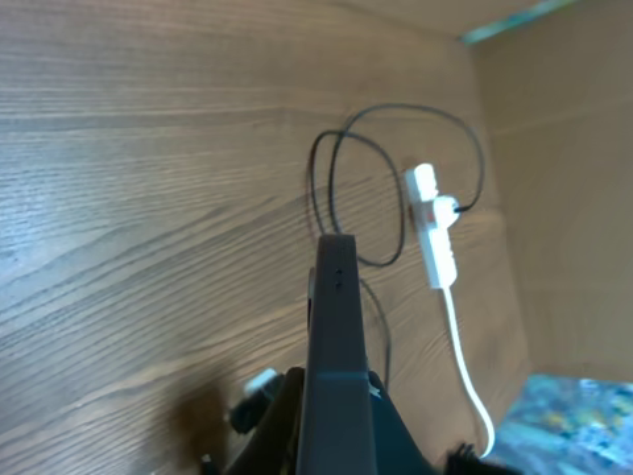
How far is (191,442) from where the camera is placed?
1.278 ft

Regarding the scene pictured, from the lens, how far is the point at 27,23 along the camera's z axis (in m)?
0.335

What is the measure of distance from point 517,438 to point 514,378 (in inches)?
11.20

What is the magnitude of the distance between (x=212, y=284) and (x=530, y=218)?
0.809 meters

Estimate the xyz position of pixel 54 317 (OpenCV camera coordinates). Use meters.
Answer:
(-0.194, 0.059, 0.325)

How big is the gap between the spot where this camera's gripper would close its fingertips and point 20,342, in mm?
303

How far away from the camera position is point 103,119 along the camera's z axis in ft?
1.203

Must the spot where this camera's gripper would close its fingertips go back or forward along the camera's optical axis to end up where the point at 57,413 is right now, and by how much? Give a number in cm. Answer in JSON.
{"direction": "forward", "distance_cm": 22.4}

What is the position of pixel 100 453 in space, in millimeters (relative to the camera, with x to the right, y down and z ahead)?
(-166, 166, 336)

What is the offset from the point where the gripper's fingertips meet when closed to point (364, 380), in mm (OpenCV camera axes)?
(5, -8, -19)

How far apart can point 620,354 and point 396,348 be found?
0.612 meters

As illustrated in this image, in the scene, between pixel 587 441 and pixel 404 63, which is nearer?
pixel 404 63

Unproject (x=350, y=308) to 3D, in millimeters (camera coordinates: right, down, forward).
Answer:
(8, 16, 94)

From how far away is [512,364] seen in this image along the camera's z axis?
36.97 inches

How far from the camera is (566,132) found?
0.877 m

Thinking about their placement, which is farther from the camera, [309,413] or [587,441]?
[587,441]

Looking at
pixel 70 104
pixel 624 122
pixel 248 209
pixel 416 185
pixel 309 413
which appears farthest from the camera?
pixel 624 122

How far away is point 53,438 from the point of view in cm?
31.6

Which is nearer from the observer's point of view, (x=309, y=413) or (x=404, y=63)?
(x=309, y=413)

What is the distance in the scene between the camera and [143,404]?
1.192ft

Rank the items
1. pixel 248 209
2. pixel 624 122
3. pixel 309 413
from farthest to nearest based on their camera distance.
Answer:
pixel 624 122, pixel 248 209, pixel 309 413

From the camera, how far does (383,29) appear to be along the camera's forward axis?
27.73 inches

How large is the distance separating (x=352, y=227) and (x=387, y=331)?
0.162 meters

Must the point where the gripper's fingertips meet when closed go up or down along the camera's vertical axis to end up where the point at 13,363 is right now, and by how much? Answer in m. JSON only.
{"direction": "down", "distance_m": 0.053}

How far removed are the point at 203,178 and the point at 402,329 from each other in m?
0.382

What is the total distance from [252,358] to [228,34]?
34.8 centimetres

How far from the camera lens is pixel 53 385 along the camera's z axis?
0.320m
